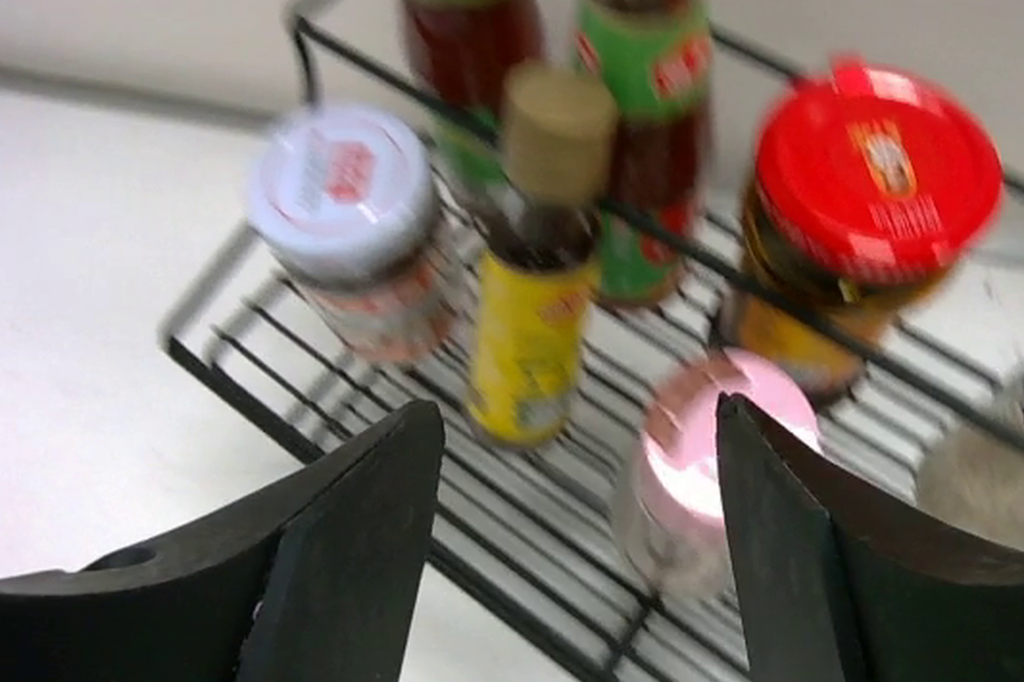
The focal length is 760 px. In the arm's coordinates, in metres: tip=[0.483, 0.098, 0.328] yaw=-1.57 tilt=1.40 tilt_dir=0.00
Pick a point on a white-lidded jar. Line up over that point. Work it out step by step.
White-lidded jar: at (342, 194)
Going straight down, the gripper lands at: (604, 629)
Gap right in the image ~ -0.080 m
Gap up in the image ~ 0.099 m
Image right, in the arm's axes = (cos(yaw), sin(yaw)) = (cos(-1.57), sin(-1.57)) = (0.001, -1.000)
Image up, in the arm's axes = (-sin(yaw), cos(yaw)) = (1.000, 0.001)
Move = gap right * image right + gap up * image up = -0.080 * (0.001, -1.000) + 0.099 * (1.000, 0.001) = (0.099, 0.080) m
New position = tip + move = (0.483, 0.098) + (0.099, 0.080) = (0.582, 0.178) m
Length of the move = sqrt(0.099**2 + 0.080**2) = 0.127 m
Lined up before the move (within 0.02 m)? 0.127 >= 0.02, so no
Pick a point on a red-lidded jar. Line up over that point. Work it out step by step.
Red-lidded jar: at (877, 183)
Going straight down, the gripper lands at: (604, 629)
Gap right in the image ~ 0.076 m
Gap up in the image ~ 0.069 m
Image right, in the arm's axes = (cos(yaw), sin(yaw)) = (cos(-1.57), sin(-1.57)) = (0.001, -1.000)
Image up, in the arm's axes = (-sin(yaw), cos(yaw)) = (1.000, 0.001)
Move = gap right * image right + gap up * image up = 0.076 * (0.001, -1.000) + 0.069 * (1.000, 0.001) = (0.069, -0.076) m
New position = tip + move = (0.483, 0.098) + (0.069, -0.076) = (0.552, 0.022) m
Length of the move = sqrt(0.069**2 + (-0.076)**2) = 0.103 m
Lined up before the move (within 0.02 m)? 0.103 >= 0.02, so no
